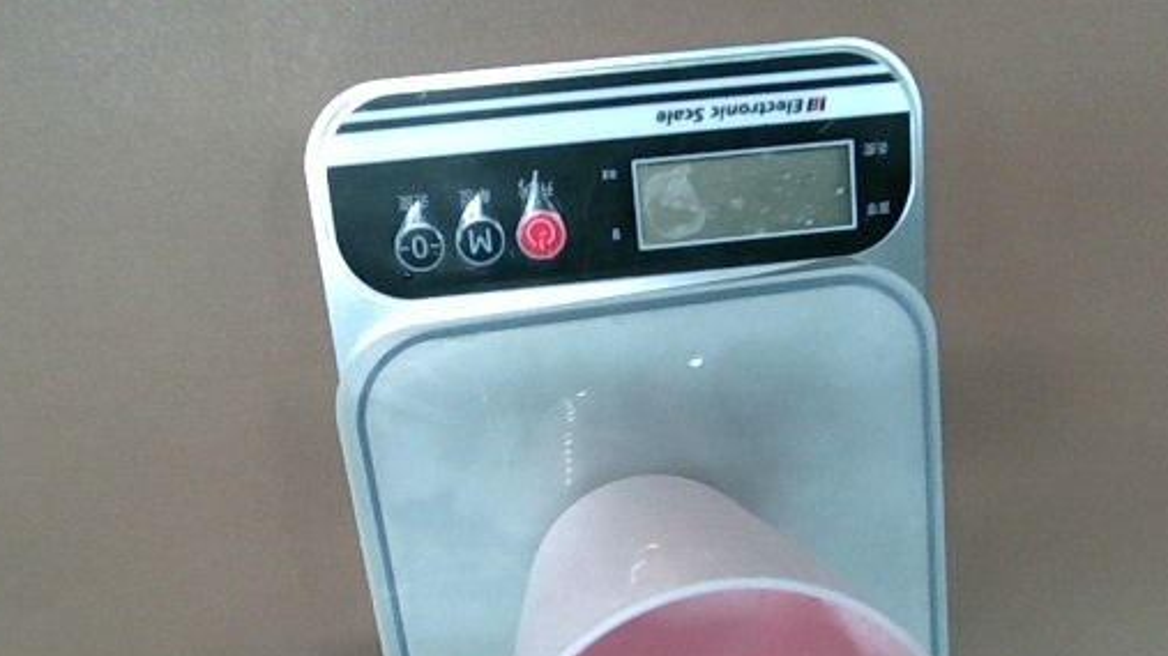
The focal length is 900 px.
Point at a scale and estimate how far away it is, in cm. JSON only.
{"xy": [636, 265], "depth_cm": 21.0}
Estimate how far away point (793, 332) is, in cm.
20.6
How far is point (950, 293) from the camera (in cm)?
24.3
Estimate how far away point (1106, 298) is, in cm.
24.6
